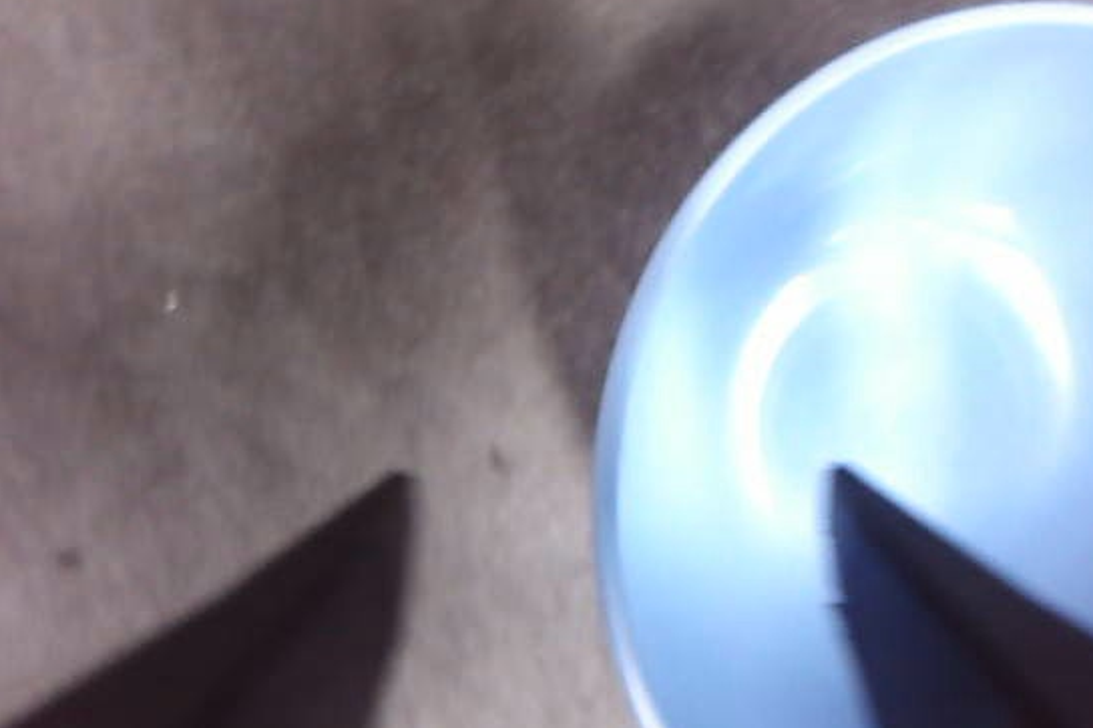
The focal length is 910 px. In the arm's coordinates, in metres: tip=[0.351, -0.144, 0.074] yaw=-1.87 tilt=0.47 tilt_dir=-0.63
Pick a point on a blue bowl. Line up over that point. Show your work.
Blue bowl: pixel (953, 278)
Spot straight below the gripper: (629, 494)
Gap right in the picture ≈ 0.070 m
Gap up in the picture ≈ 0.033 m
Picture right, in the arm's axes = (cos(yaw), sin(yaw)) = (cos(-1.87), sin(-1.87)) = (-0.295, -0.956)
Picture up, in the arm's axes = (-sin(yaw), cos(yaw)) = (0.956, -0.295)
Move = gap right · picture right + gap up · picture up = 0.070 · (-0.295, -0.956) + 0.033 · (0.956, -0.295) = (0.011, -0.077) m
Target = tip + move = (0.351, -0.144) + (0.011, -0.077) = (0.362, -0.221) m
Length of the move = √(0.011² + (-0.077)²) = 0.078 m
Lined up already (within 0.02 m)? 0.078 ≥ 0.02, so no
